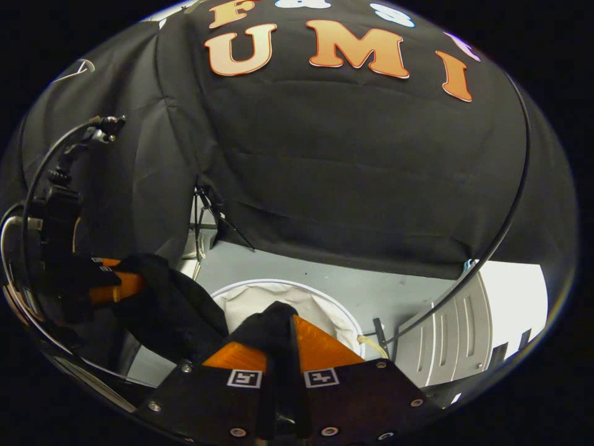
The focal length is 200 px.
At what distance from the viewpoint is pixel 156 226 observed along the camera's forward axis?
2.814ft

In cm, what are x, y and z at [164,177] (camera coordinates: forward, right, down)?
(76.3, -61.7, -25.2)

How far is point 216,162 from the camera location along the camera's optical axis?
2.907 feet

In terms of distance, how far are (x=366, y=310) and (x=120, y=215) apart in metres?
1.38

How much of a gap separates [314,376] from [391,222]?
88.6 cm

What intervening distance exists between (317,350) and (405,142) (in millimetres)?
799

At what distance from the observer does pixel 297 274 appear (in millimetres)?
1016

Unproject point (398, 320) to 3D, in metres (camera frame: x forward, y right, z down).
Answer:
(0.777, 0.519, 0.536)

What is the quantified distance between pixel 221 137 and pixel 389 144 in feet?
2.40

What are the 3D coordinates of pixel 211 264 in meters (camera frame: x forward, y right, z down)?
(1.034, -0.486, 0.271)

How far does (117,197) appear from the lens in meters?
0.70

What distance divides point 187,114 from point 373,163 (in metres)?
0.88

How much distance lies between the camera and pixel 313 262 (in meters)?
1.06

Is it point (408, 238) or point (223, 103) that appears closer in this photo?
point (223, 103)

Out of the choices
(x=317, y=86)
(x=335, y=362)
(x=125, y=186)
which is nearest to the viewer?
(x=335, y=362)

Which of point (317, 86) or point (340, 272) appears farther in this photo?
point (340, 272)

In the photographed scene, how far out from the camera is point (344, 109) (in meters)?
0.61

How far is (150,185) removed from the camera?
0.75m

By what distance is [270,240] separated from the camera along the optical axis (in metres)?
1.05

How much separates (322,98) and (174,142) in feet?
2.32

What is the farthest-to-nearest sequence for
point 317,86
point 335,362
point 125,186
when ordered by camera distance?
point 125,186 > point 317,86 > point 335,362

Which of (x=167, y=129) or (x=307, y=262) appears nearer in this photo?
(x=167, y=129)

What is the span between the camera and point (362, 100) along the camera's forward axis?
0.57 meters
